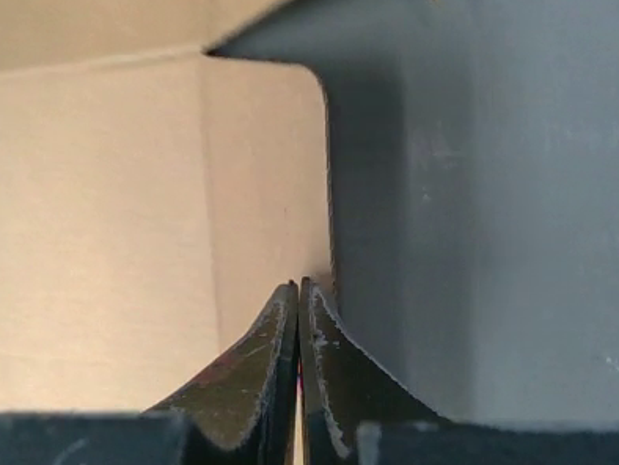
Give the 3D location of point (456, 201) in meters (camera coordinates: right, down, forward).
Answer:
(0.043, -0.009, 0.178)

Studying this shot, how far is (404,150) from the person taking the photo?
0.598 ft

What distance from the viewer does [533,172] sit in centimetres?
16.9

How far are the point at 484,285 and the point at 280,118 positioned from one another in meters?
0.078

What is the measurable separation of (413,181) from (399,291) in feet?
0.110

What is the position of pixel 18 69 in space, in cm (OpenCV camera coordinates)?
(-10.7, -6.0, 22.4)

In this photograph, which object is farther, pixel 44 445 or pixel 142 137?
pixel 142 137

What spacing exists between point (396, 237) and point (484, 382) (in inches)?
1.94

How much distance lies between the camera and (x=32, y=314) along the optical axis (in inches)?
9.09

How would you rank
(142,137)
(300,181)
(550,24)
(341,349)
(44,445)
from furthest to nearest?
(142,137), (300,181), (550,24), (341,349), (44,445)

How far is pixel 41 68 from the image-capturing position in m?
0.220

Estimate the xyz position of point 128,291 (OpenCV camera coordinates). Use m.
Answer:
(-0.062, 0.020, 0.214)

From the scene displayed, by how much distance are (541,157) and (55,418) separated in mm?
158

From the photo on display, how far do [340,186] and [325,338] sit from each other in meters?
0.090

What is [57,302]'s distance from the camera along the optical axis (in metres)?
0.226

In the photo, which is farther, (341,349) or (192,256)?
(192,256)

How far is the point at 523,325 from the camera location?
0.573ft

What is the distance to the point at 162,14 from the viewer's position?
7.84 inches

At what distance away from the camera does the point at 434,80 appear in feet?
0.579

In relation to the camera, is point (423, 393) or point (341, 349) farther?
point (423, 393)

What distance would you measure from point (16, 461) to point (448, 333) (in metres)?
0.162

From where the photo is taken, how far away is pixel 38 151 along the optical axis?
22.3cm

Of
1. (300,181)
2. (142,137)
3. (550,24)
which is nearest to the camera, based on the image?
(550,24)
